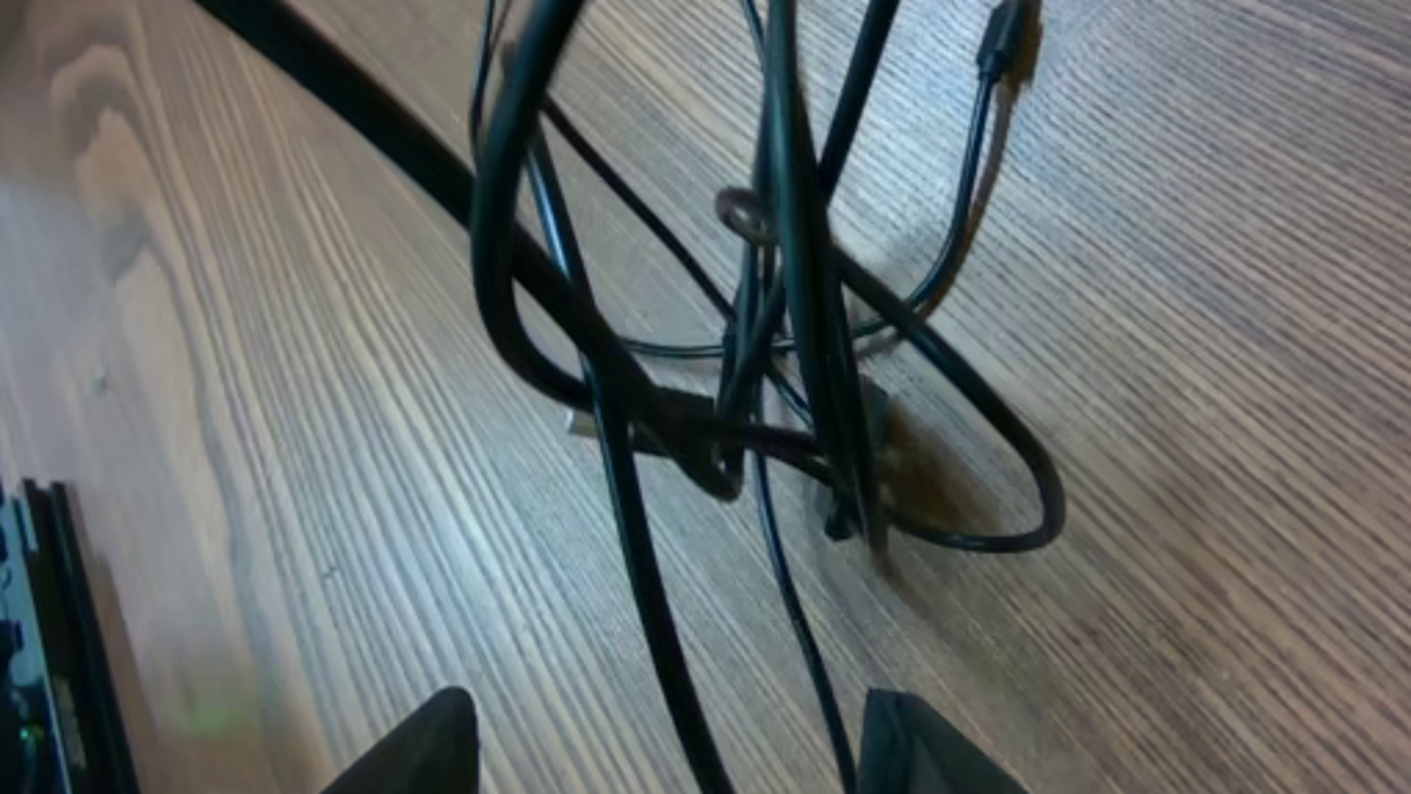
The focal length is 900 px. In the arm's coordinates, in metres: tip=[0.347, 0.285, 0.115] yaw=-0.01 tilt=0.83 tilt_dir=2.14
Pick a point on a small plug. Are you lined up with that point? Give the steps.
Small plug: pixel (1002, 37)
Going straight down, the gripper lands at: (974, 680)
Offset right in the picture ~ 0.019 m
Offset up in the picture ~ 0.156 m
Picture right, in the arm's axes = (cos(yaw), sin(yaw)) = (cos(-0.01), sin(-0.01)) = (1.000, -0.010)
Picture up, in the arm's axes = (-sin(yaw), cos(yaw)) = (0.010, 1.000)
Move = offset right * picture right + offset up * picture up = 0.019 * (1.000, -0.010) + 0.156 * (0.010, 1.000) = (0.021, 0.156) m
New position = tip + move = (0.347, 0.285) + (0.021, 0.156) = (0.368, 0.441) m
Distance to move = sqrt(0.021**2 + 0.156**2) = 0.157 m
Lined up (within 0.02 m)? 0.157 >= 0.02, so no
